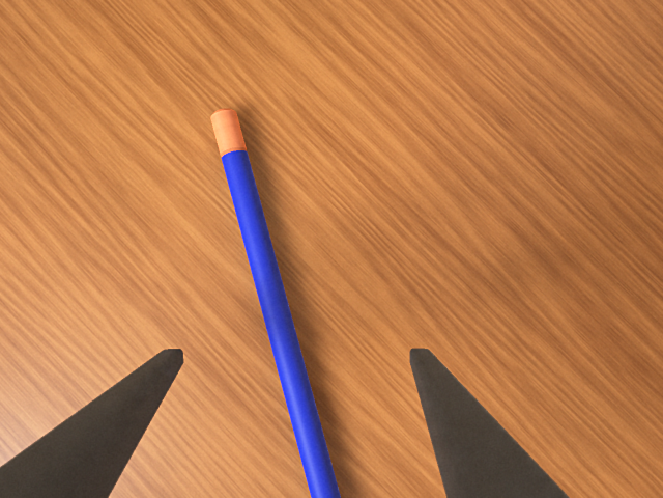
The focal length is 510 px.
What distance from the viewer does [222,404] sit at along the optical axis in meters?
0.149

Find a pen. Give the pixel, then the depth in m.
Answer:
(275,306), 0.145 m

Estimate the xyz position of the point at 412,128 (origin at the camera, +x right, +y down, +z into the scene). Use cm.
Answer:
(2.6, -3.8, 16.2)

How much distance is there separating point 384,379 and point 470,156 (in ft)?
0.243

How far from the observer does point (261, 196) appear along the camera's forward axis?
6.19 inches

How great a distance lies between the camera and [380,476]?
0.485ft

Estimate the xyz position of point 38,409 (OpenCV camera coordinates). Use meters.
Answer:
(-0.084, 0.046, 0.148)

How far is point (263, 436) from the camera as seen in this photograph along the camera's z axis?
0.487 ft

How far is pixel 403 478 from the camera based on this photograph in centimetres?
14.8

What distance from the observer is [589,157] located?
16.2 centimetres

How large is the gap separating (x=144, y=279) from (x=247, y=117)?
5.8cm

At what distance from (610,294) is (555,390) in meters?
0.035

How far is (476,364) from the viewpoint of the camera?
153 millimetres

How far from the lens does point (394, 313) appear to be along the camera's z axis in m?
0.154

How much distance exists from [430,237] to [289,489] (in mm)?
85
